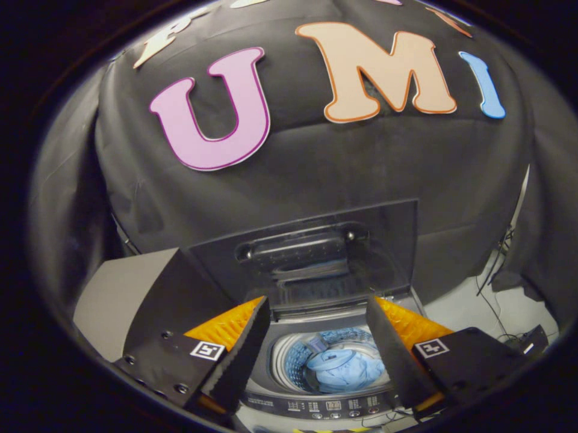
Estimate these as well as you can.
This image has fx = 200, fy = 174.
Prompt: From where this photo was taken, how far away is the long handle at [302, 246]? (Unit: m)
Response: 0.270 m

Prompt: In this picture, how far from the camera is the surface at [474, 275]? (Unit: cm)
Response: 71.9 cm

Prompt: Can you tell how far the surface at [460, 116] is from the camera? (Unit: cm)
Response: 28.4 cm

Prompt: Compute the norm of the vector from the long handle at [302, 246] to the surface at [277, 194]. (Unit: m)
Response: 0.205 m

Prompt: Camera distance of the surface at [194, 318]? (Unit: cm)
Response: 27.0 cm

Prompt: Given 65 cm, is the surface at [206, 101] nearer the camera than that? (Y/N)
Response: Y

